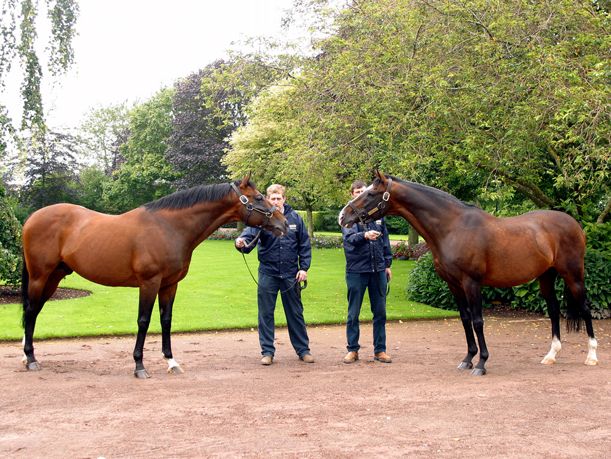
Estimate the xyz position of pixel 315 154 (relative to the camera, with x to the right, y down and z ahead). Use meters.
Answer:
(0.19, -1.43, 9.50)

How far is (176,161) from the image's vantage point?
3472 centimetres

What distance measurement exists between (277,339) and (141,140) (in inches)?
1510

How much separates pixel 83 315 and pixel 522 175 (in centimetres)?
826

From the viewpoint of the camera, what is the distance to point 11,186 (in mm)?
34169

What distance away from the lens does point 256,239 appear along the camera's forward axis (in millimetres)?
6067

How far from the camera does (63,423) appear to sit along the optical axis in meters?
3.95

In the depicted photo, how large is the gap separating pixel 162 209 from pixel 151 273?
2.57 feet

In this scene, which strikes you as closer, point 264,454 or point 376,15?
point 264,454

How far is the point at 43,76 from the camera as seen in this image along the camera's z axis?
11.7m

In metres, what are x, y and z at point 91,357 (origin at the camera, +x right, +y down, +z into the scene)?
(-2.73, 1.64, 6.35)

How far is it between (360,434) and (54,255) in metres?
4.16

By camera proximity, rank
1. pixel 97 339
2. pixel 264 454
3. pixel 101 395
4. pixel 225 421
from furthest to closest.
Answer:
pixel 97 339 > pixel 101 395 > pixel 225 421 > pixel 264 454

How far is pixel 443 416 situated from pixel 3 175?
3462cm

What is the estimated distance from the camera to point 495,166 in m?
8.11

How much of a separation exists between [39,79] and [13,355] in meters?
7.78

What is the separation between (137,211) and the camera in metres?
5.83

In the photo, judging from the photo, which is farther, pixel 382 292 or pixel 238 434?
pixel 382 292

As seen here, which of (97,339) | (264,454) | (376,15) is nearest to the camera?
(264,454)

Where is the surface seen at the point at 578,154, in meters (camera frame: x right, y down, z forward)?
(3.93, -1.08, 7.15)

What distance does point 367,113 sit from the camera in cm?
898

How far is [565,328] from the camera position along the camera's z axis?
8216 millimetres
